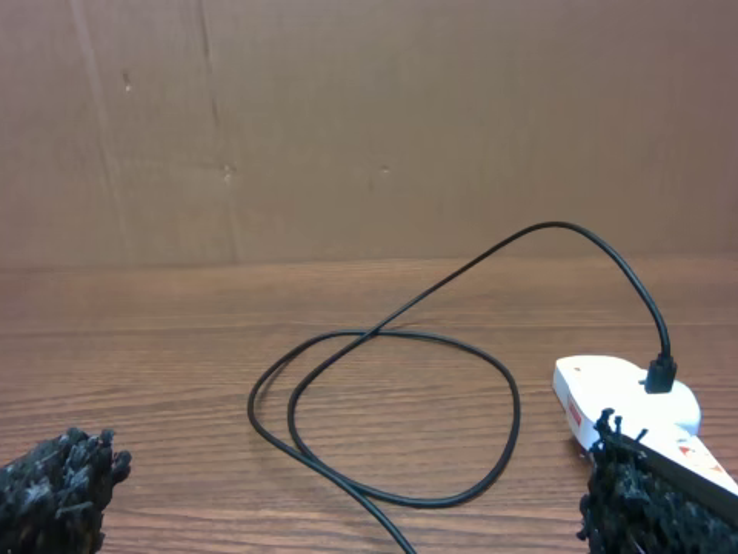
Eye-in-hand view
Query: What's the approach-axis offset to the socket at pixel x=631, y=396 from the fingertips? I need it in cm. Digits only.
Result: 16.7
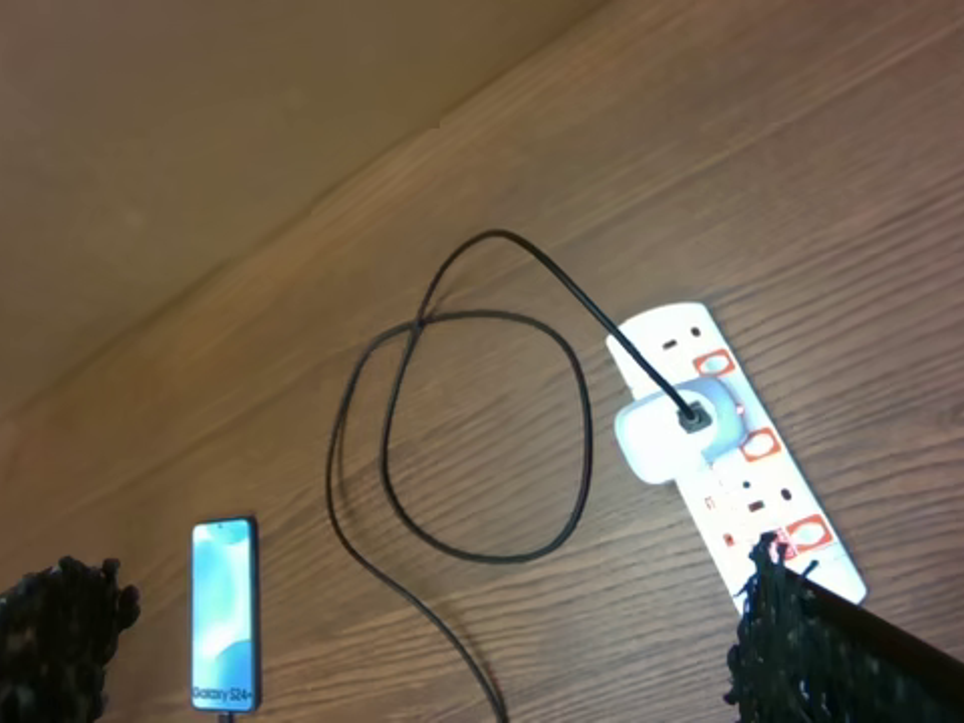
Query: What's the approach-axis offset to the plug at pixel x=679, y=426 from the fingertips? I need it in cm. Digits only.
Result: 25.0
